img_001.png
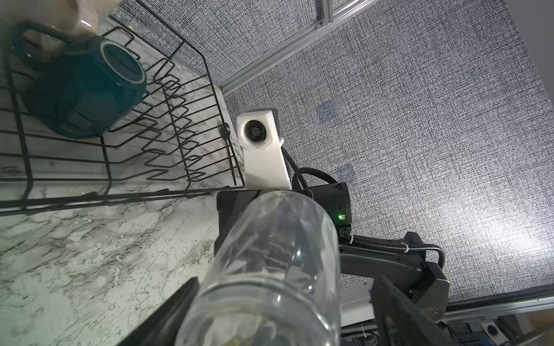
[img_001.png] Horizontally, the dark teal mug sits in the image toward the left.
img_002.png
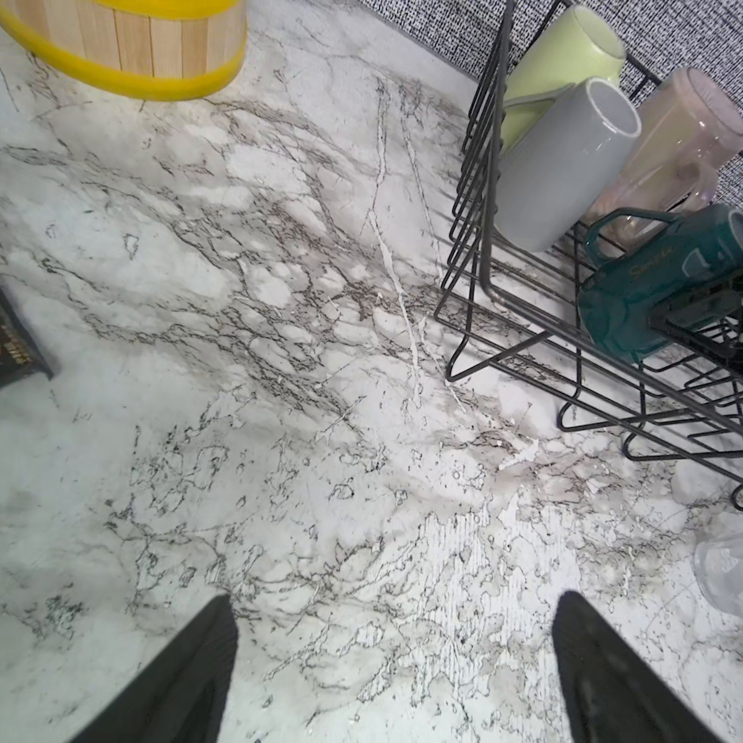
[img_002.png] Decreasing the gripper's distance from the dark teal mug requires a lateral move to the right.
